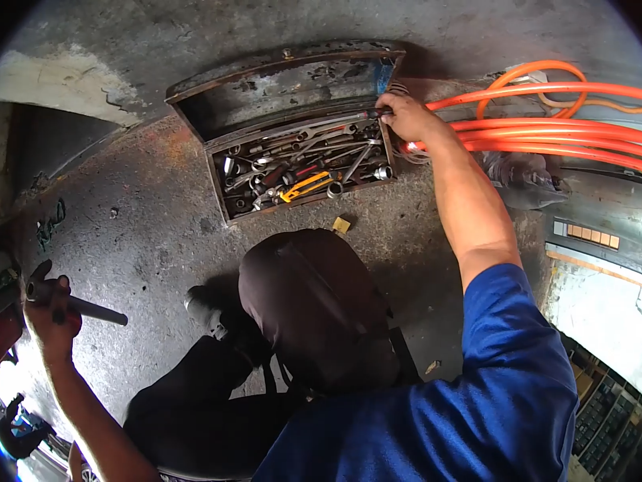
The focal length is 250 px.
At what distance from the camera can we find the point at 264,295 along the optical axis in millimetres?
306

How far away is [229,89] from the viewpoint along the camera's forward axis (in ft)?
1.243

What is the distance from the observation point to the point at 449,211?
0.316 meters

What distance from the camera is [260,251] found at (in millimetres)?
323

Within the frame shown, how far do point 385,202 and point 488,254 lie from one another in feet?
1.265

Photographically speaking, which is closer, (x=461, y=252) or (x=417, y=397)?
(x=417, y=397)

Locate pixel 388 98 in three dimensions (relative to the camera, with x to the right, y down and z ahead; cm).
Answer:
(12.0, -25.8, 38.2)

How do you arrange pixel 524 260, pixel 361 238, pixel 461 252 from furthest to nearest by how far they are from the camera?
pixel 524 260, pixel 361 238, pixel 461 252

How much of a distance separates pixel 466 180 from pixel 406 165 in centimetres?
33.7

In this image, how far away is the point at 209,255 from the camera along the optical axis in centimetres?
58.5

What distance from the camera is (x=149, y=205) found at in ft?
1.712

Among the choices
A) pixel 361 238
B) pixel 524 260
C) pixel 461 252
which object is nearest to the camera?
pixel 461 252

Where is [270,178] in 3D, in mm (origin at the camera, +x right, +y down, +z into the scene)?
(-102, -125, 482)

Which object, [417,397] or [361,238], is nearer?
[417,397]

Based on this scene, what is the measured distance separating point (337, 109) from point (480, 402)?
539 millimetres

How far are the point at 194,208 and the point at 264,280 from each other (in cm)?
37.1

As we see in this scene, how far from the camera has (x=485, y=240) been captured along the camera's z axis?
0.875 ft

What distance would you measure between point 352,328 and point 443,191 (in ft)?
0.767

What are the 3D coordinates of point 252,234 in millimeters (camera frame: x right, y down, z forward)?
(-168, -16, 590)

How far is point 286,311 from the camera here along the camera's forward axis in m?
0.304

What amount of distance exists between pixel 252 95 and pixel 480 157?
0.677m

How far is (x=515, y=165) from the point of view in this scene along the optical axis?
1.658ft
